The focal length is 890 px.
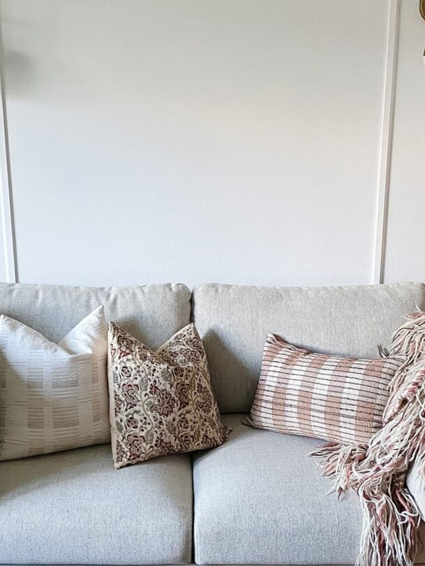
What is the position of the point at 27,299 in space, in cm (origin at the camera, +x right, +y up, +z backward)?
(-56, -5, -271)

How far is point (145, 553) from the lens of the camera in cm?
217

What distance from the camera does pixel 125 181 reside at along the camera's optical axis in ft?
9.66

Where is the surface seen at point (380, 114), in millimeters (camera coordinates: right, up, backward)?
(544, 546, -2914)

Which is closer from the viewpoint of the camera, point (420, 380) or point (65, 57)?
point (420, 380)

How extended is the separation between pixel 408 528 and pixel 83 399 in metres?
0.92

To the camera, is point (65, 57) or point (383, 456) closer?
point (383, 456)

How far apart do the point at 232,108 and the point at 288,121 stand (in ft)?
0.61

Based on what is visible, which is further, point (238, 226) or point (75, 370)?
point (238, 226)

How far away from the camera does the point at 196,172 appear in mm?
2945

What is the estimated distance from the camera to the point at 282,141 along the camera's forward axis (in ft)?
9.61

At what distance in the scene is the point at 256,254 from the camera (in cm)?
301

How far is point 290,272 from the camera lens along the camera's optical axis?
303 centimetres

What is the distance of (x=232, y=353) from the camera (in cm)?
270

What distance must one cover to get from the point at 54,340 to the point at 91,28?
993 millimetres

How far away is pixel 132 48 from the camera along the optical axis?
2.85 metres

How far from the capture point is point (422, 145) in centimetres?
295

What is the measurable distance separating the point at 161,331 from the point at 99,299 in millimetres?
217

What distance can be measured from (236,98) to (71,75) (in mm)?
532

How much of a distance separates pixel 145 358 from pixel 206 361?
0.82 ft

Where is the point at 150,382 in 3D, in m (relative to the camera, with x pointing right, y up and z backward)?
(-0.17, -0.27, -2.43)
